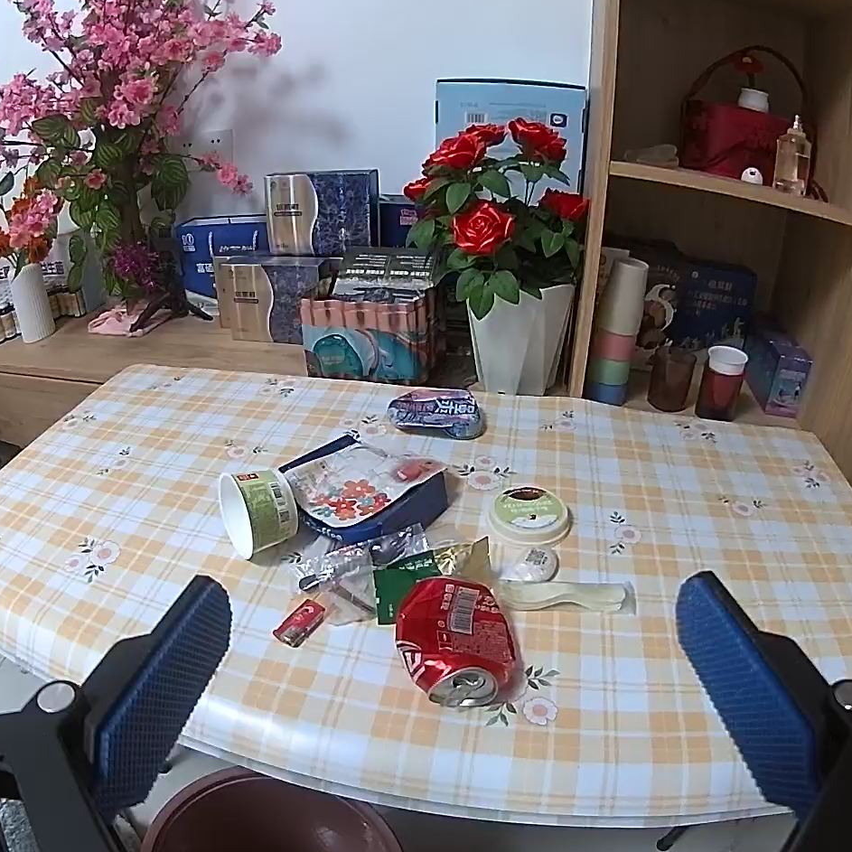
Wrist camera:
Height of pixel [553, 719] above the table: 0.000 meters
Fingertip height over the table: 0.287 meters
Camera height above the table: 0.384 meters
